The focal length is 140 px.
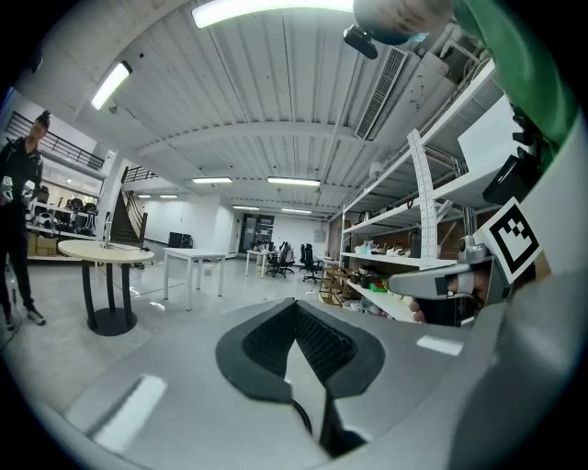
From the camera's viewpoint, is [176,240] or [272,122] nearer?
[272,122]

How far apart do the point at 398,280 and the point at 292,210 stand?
16.794ft

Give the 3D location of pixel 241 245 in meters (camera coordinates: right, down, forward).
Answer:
(-2.025, 0.536, 5.342)

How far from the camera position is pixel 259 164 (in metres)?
3.11

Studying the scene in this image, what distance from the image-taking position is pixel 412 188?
4.323 ft

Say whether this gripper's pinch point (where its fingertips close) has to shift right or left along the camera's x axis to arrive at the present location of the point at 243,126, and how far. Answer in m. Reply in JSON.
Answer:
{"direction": "left", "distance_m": 0.770}

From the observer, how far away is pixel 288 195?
482.2 cm

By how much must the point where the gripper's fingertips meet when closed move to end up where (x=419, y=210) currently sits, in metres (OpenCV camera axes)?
(0.991, -0.222, 0.747)

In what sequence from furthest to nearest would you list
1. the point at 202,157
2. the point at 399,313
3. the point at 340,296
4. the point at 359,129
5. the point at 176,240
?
1. the point at 176,240
2. the point at 202,157
3. the point at 340,296
4. the point at 359,129
5. the point at 399,313

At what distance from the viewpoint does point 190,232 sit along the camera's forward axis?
459.4cm

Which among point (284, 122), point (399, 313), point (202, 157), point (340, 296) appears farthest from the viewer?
point (202, 157)

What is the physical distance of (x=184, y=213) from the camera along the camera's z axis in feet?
15.17

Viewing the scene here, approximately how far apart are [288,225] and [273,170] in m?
2.35

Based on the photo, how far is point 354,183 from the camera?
346.7 centimetres

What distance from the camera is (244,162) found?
3.07 meters

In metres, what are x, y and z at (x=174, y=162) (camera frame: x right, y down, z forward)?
(-3.234, -1.907, 2.895)

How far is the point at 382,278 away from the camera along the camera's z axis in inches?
59.30

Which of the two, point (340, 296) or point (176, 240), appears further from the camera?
point (176, 240)

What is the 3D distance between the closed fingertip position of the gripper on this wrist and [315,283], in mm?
4234

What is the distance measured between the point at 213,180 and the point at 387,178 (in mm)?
3651

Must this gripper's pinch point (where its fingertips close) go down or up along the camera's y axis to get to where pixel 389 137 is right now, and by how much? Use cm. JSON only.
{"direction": "up", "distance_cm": 130.1}

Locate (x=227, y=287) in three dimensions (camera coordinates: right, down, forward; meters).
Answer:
(-1.346, 1.165, 2.636)

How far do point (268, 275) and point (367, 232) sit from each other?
10.620 ft

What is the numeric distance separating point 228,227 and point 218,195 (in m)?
1.37

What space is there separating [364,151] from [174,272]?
16.293ft

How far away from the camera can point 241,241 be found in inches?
209.72

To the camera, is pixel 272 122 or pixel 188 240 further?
pixel 188 240
